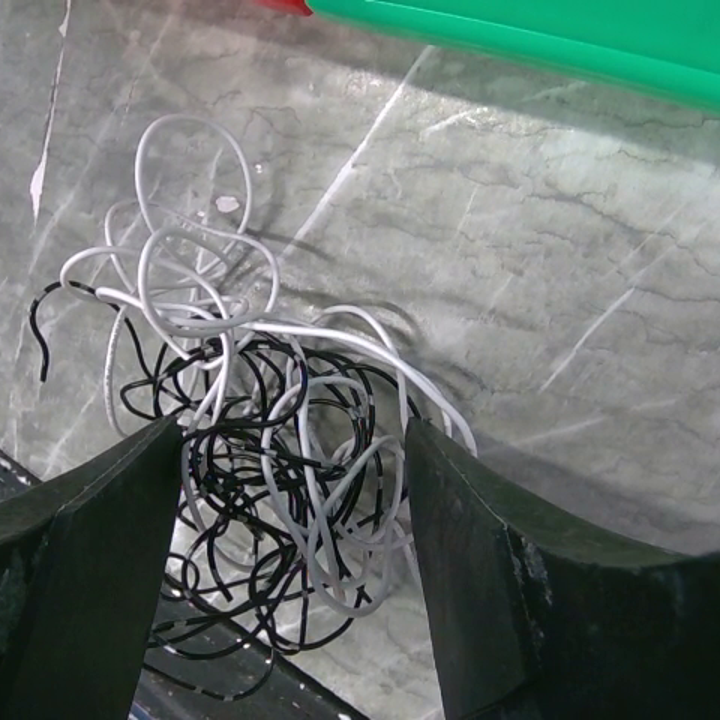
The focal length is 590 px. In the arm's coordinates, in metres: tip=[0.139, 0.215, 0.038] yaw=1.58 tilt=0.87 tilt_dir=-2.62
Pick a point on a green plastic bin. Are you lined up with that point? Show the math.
Green plastic bin: pixel (711, 53)
Spot straight below the gripper: (336, 412)
Error right in the image ≈ 0.083 m
Error up in the image ≈ 0.074 m
Image right, in the arm's axes = (cos(yaw), sin(yaw)) = (cos(1.58), sin(1.58)) = (-0.009, 1.000)
Image up, in the arm's axes = (-sin(yaw), cos(yaw)) = (-1.000, -0.009)
Move = error right × image right + error up × image up = 0.083 × (-0.009, 1.000) + 0.074 × (-1.000, -0.009) = (-0.075, 0.082) m
Goal = tip + move = (0.139, 0.215) + (-0.075, 0.082) = (0.064, 0.297) m
Length of the move = √((-0.075)² + 0.082²) = 0.111 m
Lined up (within 0.02 m)? 0.111 ≥ 0.02, so no
